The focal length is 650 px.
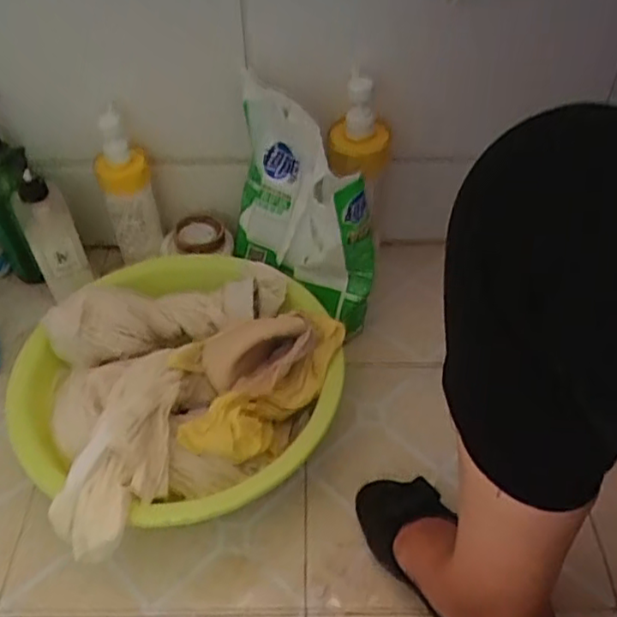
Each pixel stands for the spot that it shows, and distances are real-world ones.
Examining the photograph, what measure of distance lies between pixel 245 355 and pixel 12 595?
0.329 meters

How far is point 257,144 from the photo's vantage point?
836 mm

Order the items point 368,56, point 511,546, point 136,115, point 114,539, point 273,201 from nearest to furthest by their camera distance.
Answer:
point 511,546
point 114,539
point 368,56
point 273,201
point 136,115

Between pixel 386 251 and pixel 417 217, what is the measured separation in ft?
0.700

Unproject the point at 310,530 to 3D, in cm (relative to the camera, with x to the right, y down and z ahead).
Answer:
(0.2, 23.4, 68.5)

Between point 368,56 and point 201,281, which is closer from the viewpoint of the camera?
point 368,56

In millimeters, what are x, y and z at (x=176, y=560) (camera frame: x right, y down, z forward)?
(-138, 263, 675)

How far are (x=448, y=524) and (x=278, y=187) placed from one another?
46.9 centimetres

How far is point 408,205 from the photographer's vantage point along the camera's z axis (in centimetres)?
117.7

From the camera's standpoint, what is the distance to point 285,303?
0.771 m

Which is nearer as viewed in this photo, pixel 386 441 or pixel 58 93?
pixel 386 441

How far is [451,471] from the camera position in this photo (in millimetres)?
736

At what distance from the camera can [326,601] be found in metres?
0.633

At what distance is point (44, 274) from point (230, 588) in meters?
0.486

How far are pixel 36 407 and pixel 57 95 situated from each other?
1.916ft

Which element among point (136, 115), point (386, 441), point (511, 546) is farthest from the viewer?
point (136, 115)

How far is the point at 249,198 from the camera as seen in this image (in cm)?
90.9

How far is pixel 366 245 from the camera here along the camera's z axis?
2.505 ft

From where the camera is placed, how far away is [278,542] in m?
0.664

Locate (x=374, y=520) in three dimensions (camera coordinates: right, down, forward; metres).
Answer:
(0.067, 0.215, 0.659)

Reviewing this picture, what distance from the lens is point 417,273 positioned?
0.993m

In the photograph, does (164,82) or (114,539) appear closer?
(114,539)

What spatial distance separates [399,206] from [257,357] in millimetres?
629
